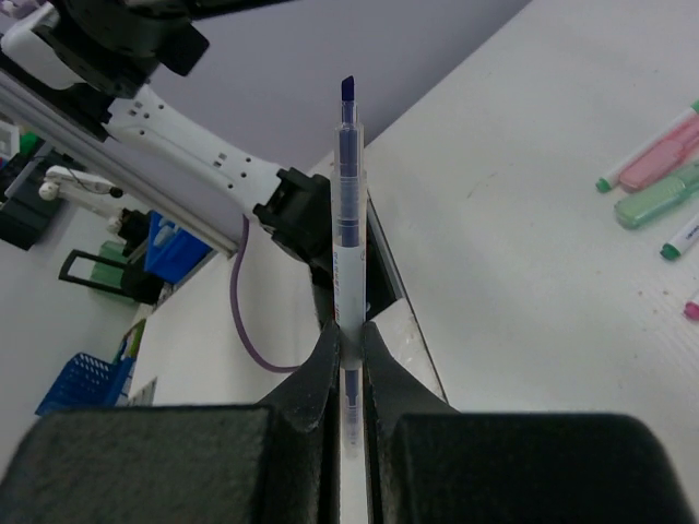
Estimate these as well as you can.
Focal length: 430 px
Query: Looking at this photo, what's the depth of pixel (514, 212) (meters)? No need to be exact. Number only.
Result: 0.44
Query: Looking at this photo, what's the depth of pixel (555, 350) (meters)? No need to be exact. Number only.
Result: 0.34
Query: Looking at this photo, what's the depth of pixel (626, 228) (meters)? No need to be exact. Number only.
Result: 0.35
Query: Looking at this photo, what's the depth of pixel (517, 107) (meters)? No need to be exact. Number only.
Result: 0.52
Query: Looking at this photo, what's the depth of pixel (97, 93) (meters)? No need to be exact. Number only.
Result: 0.43
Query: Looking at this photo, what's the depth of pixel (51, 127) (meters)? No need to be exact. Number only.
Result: 0.61
